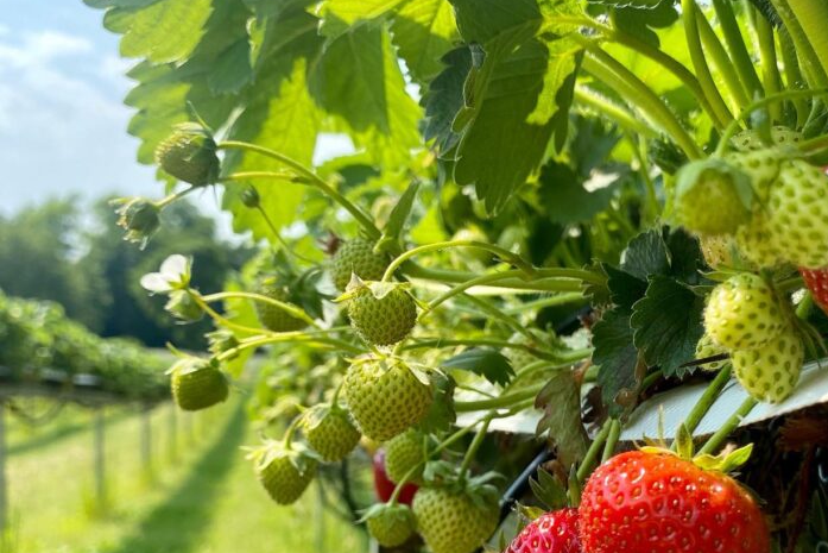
How much distance separates the camera from the unripe green strawberry @ (798,220)? In millimetres, please.
=> About 293 millimeters.
Please verify whether the lens is less than 800 millimeters from the serrated green leaf @ (514,111).
=> Yes.
camera to the point at (188,61) distance pls
In millimetres, please.
=> About 539 millimeters.
Estimate how far the unripe green strawberry @ (798,220) lies from the point at (715,192) in the physical scene. In millimetres, please.
=> About 17 millimeters.
Is the separation between the point at (715,192) and the camera under 200 millimeters?
=> No.
